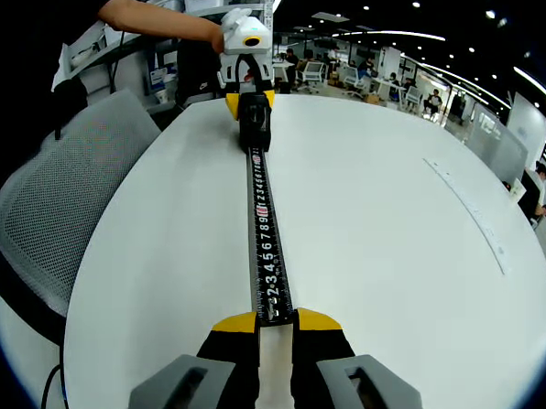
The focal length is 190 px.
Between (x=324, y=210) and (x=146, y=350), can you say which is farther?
(x=324, y=210)

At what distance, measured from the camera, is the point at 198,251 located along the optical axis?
0.521ft

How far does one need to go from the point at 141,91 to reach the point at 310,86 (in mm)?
3125

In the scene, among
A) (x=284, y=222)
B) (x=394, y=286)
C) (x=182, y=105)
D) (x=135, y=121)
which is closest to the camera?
(x=394, y=286)

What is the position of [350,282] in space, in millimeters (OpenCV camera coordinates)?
(63, 63, 140)

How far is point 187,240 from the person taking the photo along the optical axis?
167mm

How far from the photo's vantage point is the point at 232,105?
0.282m

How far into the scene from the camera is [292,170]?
248 mm

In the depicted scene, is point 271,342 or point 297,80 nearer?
point 271,342

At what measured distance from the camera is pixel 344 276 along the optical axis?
0.472 feet

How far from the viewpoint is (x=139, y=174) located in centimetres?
25.1

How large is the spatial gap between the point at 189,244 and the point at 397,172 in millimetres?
308

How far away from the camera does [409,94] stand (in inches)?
128.39

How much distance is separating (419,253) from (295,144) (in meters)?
0.240

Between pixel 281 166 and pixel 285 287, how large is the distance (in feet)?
0.554

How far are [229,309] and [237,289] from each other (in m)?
0.017

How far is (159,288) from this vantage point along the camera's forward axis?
0.130m

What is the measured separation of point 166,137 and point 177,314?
1.189 ft

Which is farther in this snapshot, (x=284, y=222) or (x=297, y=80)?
(x=297, y=80)

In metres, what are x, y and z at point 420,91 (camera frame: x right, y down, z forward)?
(3.554, -2.842, 3.088)

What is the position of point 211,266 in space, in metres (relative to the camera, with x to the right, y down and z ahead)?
(-0.051, 0.051, 0.149)

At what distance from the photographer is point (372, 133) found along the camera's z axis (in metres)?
0.378

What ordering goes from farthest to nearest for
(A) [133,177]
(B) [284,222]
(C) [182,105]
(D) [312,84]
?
(D) [312,84], (C) [182,105], (A) [133,177], (B) [284,222]
